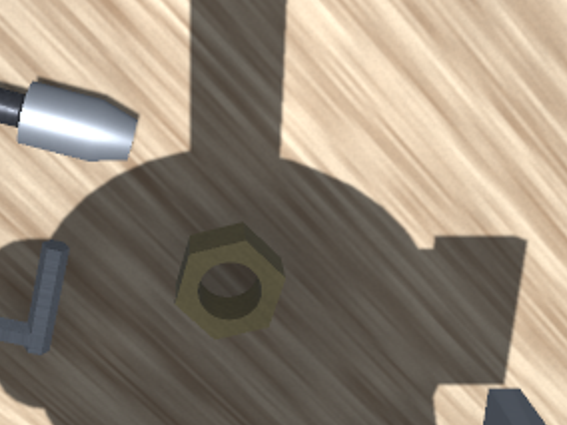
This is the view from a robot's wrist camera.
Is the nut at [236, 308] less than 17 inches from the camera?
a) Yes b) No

a) Yes

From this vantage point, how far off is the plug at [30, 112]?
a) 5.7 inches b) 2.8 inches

a) 5.7 inches

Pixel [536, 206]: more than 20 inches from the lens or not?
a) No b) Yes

a) No

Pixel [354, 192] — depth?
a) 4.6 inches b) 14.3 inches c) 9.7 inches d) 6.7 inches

d) 6.7 inches

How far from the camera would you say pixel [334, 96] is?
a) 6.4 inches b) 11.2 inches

a) 6.4 inches

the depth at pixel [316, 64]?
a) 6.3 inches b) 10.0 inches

a) 6.3 inches

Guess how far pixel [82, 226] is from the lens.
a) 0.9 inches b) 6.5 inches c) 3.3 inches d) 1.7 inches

b) 6.5 inches

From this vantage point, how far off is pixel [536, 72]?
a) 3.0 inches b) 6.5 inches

b) 6.5 inches

